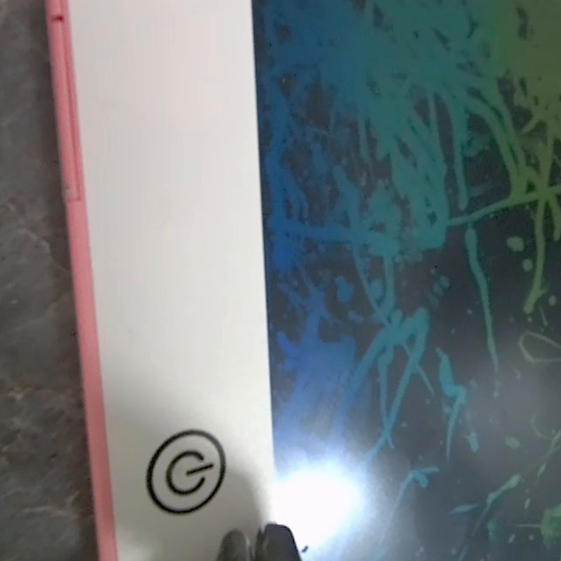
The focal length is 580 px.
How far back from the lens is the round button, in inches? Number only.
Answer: 4
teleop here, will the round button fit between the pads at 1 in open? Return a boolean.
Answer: True
